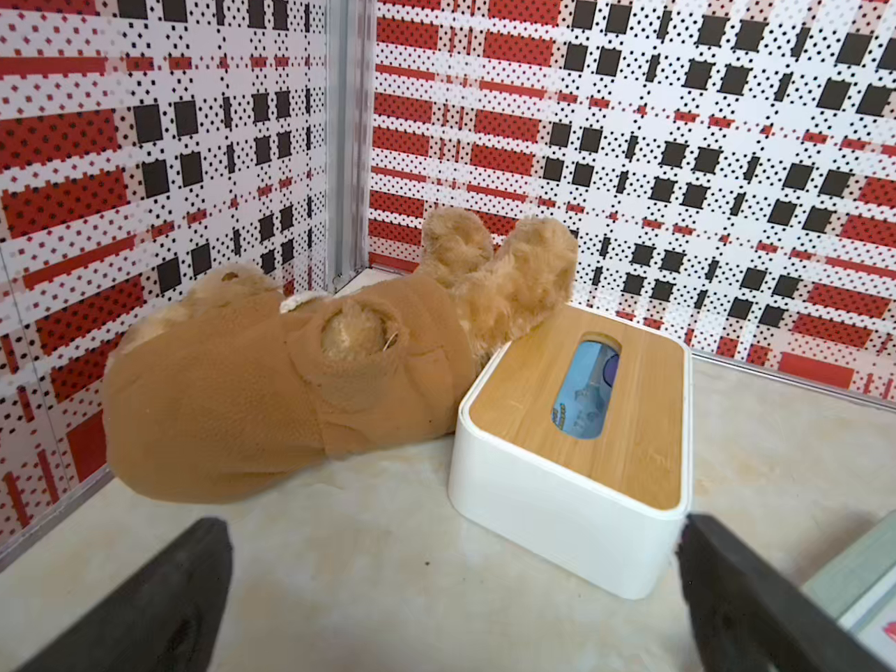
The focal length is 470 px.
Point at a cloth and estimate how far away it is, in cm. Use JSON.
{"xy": [232, 406], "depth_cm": 23.7}
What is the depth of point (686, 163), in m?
0.466
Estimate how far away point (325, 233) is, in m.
0.559
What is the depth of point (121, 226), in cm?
30.8
